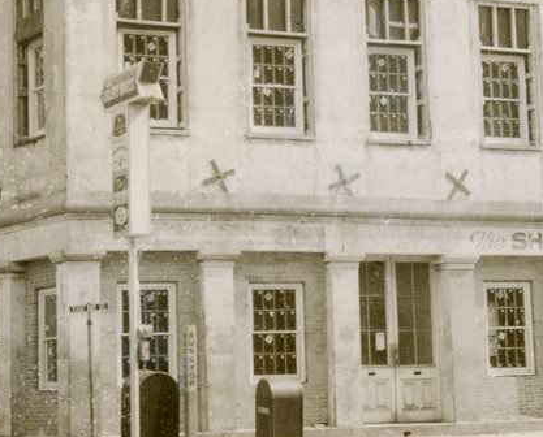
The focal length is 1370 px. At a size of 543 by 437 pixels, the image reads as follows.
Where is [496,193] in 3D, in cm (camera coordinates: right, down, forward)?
(299, -33, 1804)

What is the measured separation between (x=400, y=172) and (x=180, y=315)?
330cm

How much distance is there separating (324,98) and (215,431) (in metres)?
4.30

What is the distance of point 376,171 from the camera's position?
56.3 feet

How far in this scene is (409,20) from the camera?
18.1 meters

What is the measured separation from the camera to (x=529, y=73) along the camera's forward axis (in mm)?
18585

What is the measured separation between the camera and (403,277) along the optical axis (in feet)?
59.6

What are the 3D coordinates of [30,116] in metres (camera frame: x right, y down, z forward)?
(-2.81, -1.20, 16.08)

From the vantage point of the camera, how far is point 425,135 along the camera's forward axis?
57.5ft

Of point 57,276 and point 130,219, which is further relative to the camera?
point 57,276

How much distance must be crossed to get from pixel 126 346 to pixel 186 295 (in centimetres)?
96

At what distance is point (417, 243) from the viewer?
17.8 m

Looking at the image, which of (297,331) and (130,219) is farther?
(297,331)

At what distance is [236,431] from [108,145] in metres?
3.85

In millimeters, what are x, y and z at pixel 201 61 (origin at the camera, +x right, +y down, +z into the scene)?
(-843, -1881, 16395)

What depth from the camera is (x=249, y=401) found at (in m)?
16.9

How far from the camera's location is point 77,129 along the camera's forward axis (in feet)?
51.0

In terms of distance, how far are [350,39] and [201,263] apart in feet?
11.5

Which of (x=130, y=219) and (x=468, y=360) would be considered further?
(x=468, y=360)

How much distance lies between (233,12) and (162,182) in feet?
8.00

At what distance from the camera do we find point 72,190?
15.6 m
